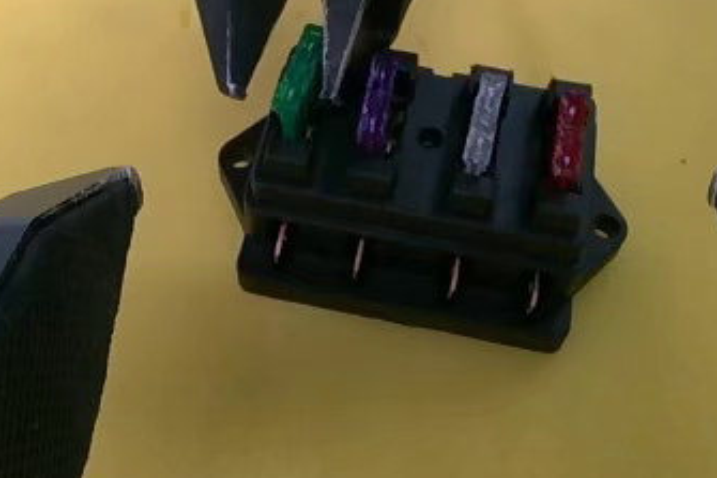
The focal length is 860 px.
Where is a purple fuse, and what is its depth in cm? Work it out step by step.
Position in the image: (377, 103)
Endpoints: (372, 153), (382, 52)
Apparent size = sqrt((382 - 372)^2 + (153 - 52)^2) = 101 px
Actual size ≈ 1.9 cm
Depth = focal length * actual size / apparent size = 860 * 1.9 / 101 = 16.2 cm
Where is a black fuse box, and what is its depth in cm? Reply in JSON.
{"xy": [405, 239], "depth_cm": 15.4}
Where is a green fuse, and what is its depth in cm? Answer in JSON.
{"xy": [296, 93], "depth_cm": 15.9}
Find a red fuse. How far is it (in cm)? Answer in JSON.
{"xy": [572, 108], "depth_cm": 15.4}
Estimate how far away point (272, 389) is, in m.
0.16
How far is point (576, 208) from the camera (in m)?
0.15
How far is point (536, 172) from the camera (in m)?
0.15
